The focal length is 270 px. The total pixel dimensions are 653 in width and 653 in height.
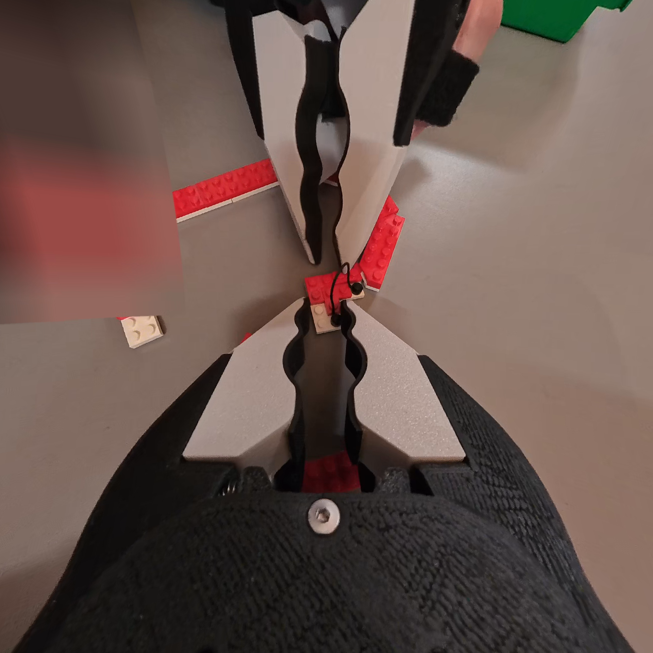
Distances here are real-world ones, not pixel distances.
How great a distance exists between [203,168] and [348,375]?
0.532ft

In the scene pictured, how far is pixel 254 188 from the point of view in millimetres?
172

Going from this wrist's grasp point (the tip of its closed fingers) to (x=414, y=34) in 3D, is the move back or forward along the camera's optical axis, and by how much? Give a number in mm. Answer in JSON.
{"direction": "back", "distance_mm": 66}

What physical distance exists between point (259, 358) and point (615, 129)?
317 millimetres

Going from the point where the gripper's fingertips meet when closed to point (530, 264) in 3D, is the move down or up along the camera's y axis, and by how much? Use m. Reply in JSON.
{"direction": "up", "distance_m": 0.026}

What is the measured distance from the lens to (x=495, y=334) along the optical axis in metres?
0.160

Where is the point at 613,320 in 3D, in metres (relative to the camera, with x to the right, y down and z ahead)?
(0.175, -0.003, 0.167)

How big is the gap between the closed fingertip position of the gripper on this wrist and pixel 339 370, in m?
0.039

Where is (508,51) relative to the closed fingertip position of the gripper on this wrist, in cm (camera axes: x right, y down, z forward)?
(15.2, -21.6, 7.5)

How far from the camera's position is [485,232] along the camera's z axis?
17.9cm

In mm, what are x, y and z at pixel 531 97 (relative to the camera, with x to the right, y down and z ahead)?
(161, -180, 215)

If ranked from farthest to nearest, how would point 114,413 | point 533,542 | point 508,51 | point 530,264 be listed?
point 508,51 → point 530,264 → point 114,413 → point 533,542

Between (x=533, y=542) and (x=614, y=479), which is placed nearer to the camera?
(x=533, y=542)

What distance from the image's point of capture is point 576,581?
45mm

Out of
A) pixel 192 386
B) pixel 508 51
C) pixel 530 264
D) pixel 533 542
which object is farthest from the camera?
pixel 508 51

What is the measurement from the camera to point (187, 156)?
0.180 m

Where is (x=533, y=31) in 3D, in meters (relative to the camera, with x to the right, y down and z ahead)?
(0.175, -0.250, 0.232)

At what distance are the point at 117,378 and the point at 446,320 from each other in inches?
7.14

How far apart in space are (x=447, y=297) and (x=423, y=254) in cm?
3.1

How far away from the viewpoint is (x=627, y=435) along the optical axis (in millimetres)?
148

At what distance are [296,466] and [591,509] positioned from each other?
0.149m

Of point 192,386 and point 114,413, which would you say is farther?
point 114,413

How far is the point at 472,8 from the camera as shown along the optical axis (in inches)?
4.19

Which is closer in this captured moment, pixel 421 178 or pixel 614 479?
pixel 614 479

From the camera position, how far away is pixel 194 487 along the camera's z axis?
0.191ft

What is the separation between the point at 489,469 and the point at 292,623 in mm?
48

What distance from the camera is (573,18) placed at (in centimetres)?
21.8
